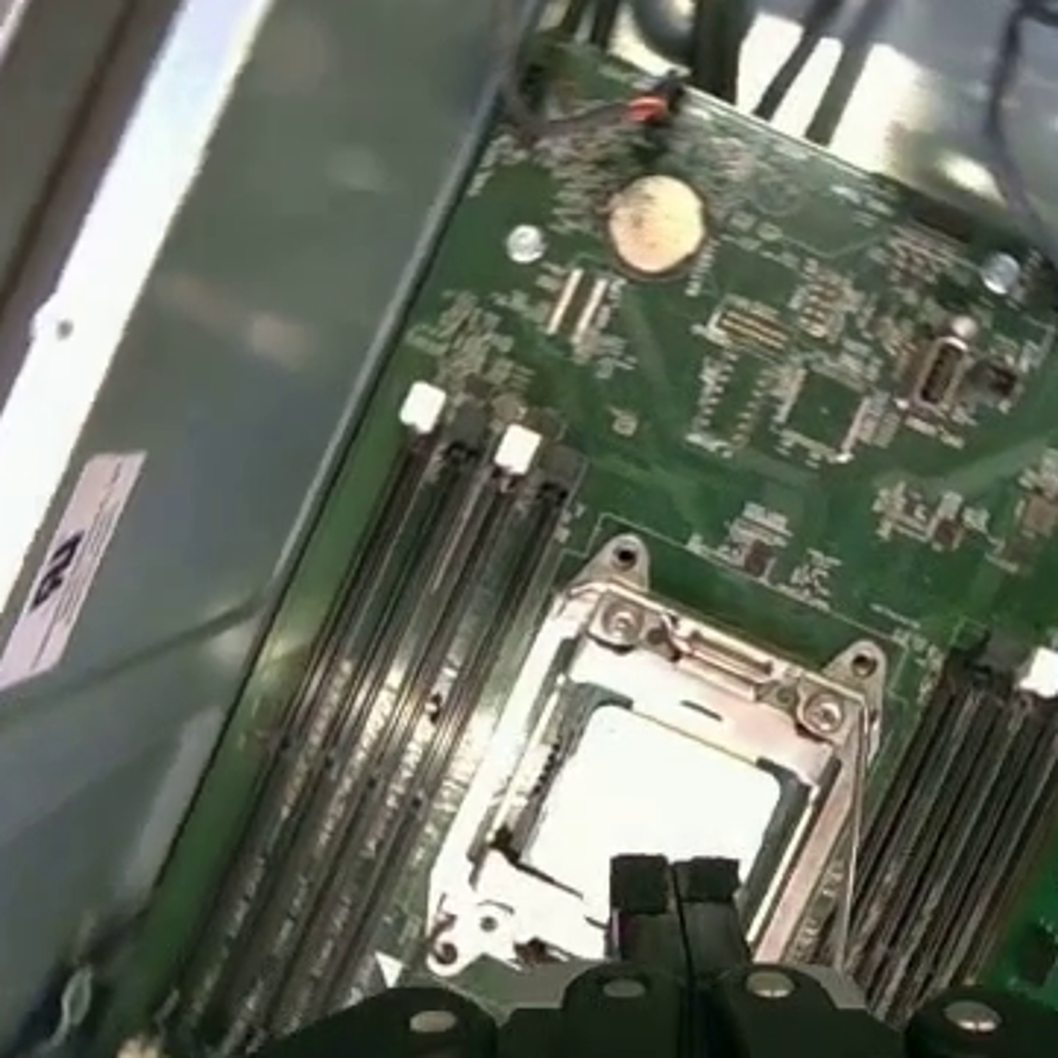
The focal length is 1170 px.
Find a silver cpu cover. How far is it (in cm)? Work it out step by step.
Location: (657, 734)
Endpoints: (496, 739), (818, 880)
Apparent span = sqrt((818 - 496)^2 + (880 - 739)^2) = 352 px
Physical span: about 7.5 cm
Distance from the camera = focal length * physical span / apparent span = 1170 * 7.5 / 352 = 24.9 cm
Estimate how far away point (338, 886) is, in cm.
24.8
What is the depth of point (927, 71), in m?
0.259
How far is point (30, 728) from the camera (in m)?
0.148
